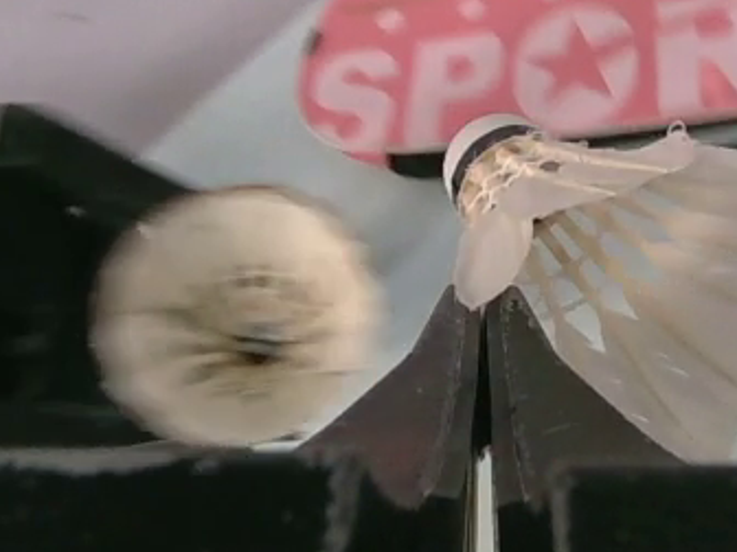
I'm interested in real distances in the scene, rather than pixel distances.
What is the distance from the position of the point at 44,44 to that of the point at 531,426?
0.781 metres

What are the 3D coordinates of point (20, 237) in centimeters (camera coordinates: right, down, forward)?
(-11.7, -1.4, 31.2)

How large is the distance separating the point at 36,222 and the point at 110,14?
52.3 cm

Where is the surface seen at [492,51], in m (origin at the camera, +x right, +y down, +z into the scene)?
(0.093, -0.170, 0.631)

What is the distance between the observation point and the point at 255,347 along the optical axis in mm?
235

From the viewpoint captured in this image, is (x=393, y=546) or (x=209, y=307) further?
(x=209, y=307)

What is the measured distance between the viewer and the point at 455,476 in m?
0.073

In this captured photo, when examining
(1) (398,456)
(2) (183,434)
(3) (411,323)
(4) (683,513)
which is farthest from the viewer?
(3) (411,323)

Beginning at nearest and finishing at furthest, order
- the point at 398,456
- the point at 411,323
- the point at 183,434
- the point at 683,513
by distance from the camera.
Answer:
the point at 683,513 → the point at 398,456 → the point at 183,434 → the point at 411,323

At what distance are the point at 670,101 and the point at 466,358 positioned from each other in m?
0.488

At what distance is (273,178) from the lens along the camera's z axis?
0.721 meters

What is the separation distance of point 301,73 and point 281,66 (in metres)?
0.066

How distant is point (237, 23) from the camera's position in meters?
0.838

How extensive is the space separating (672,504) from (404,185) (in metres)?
0.619

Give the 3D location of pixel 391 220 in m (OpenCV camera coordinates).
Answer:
(0.018, -0.042, 0.638)

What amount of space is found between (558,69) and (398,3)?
0.572 feet

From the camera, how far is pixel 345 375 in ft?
0.754

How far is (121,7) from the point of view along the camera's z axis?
2.561 feet

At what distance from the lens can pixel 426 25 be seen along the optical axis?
2.217 feet

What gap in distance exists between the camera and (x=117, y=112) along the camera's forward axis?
849 mm

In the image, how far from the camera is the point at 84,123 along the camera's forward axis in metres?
0.842

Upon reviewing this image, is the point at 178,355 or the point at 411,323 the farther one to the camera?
the point at 411,323

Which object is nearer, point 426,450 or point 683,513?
point 683,513
